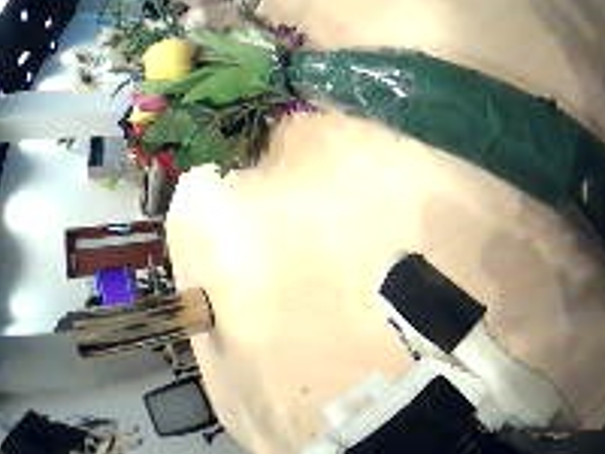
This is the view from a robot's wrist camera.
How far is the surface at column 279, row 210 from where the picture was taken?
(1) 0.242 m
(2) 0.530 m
(1)
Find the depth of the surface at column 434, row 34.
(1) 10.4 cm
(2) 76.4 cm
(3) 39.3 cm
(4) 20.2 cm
(1)
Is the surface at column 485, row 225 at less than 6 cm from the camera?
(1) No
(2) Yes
(1)
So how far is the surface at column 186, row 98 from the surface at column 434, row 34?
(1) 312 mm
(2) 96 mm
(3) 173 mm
(3)
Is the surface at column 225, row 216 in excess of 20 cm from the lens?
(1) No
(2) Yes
(2)
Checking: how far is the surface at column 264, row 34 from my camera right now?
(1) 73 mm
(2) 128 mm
(2)
